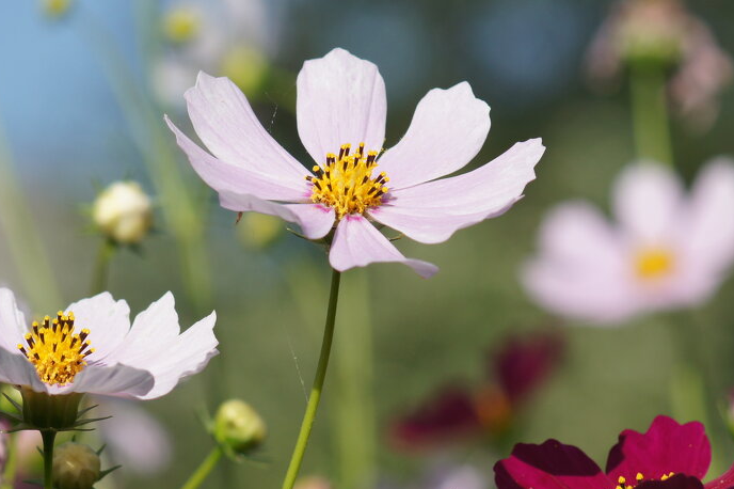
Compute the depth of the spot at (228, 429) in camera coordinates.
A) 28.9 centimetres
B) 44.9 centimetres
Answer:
B
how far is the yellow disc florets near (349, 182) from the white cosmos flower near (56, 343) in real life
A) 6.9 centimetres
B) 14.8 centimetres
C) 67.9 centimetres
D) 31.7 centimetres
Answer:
A
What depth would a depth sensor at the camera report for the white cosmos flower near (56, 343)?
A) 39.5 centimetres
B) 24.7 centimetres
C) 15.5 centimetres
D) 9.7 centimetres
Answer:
A
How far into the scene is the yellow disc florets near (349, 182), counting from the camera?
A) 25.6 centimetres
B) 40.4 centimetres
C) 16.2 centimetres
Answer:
B
